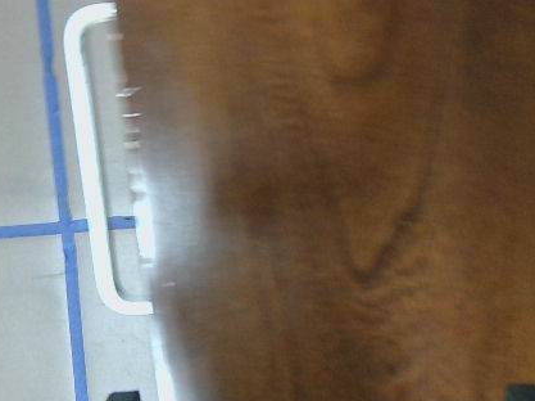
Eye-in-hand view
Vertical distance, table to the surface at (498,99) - 0.000 metres
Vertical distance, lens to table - 0.260 metres
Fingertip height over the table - 0.110 metres
